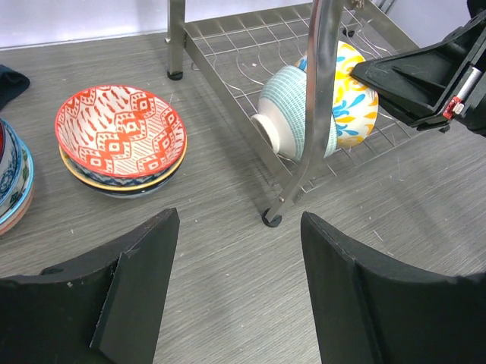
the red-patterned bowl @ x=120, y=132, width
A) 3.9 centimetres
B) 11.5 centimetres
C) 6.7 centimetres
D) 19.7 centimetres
B)
